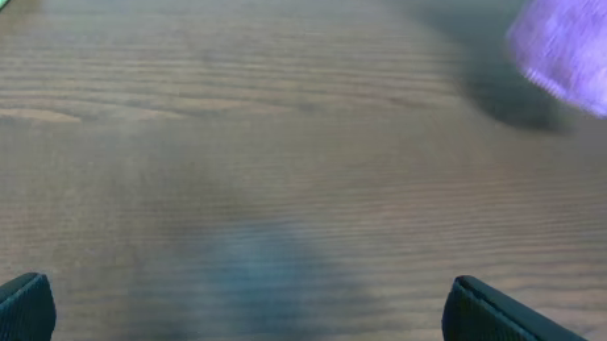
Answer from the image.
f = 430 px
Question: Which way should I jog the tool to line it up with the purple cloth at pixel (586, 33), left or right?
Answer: right

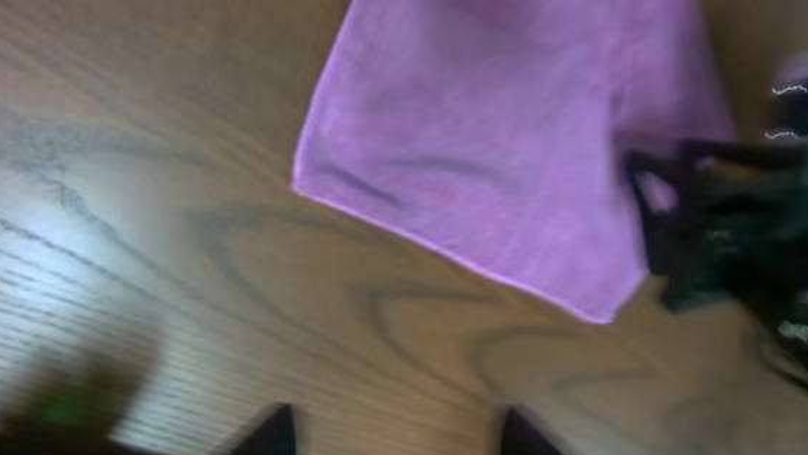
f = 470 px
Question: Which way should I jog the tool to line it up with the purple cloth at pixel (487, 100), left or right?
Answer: right

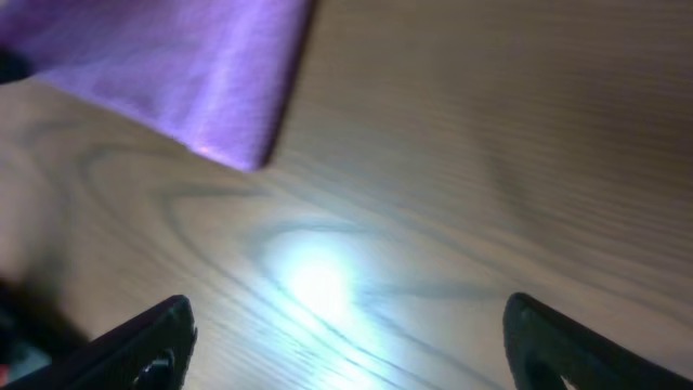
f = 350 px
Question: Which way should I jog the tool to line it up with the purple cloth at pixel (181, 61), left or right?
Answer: left

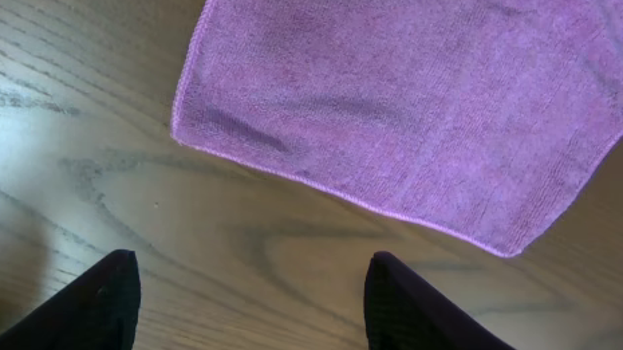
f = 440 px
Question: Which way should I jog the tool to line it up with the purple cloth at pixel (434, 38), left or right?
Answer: right

